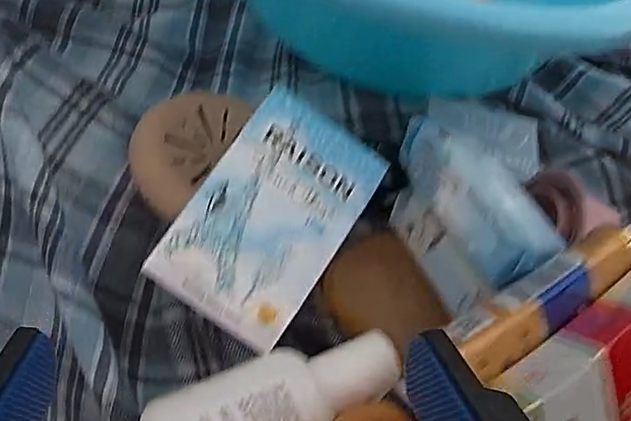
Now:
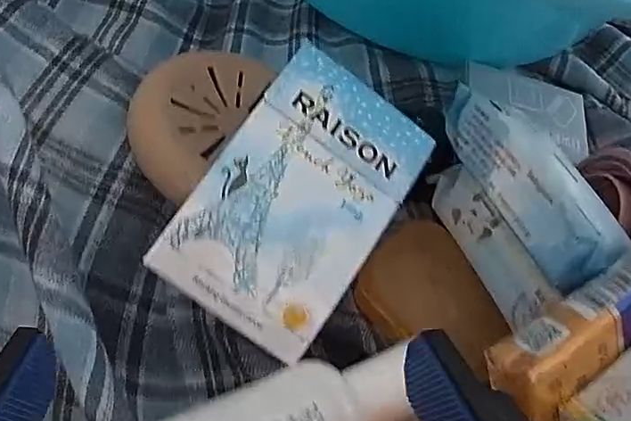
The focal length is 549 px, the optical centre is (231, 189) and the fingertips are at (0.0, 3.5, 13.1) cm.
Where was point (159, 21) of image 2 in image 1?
[156, 65]
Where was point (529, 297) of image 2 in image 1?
[471, 295]
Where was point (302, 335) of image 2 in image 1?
[274, 328]
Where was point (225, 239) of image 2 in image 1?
[208, 250]
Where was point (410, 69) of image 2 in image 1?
[379, 103]
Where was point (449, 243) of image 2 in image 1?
[404, 252]
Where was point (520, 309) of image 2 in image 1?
[464, 306]
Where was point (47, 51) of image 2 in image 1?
[59, 92]
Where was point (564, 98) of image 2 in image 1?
[517, 125]
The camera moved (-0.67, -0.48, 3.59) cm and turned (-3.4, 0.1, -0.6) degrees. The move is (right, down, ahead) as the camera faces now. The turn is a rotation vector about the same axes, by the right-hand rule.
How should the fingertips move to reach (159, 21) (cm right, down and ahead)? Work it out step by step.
In image 1: (156, 65)
Lens distortion: small
With the camera's turn undone = (156, 65) rotated by (3.4, -0.1, 0.6) degrees = (155, 29)
Disparity in y = 29 - 21 = 8 px, too small to triangulate
Estimated depth: about 26.2 cm
Right of the camera: about -3.5 cm
Down from the camera: about -8.3 cm
Offset = (right, down, depth) - fingertips = (-3.5, -8.3, 26.2) - (0.0, 3.5, 13.1) = (-3.5, -11.8, 13.1) cm
Is that point where the fingertips would close? no
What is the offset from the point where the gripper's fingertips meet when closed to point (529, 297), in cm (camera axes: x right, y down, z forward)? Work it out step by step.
In image 1: (471, 295)
Lens distortion: too large to triangulate
Estimated depth: about 15.5 cm
Right of the camera: about 9.6 cm
Down from the camera: about 3.5 cm
Offset = (right, down, depth) - fingertips = (9.6, 3.5, 15.5) - (0.0, 3.5, 13.1) = (9.6, 0.0, 2.4) cm
Is that point where the fingertips would close? no
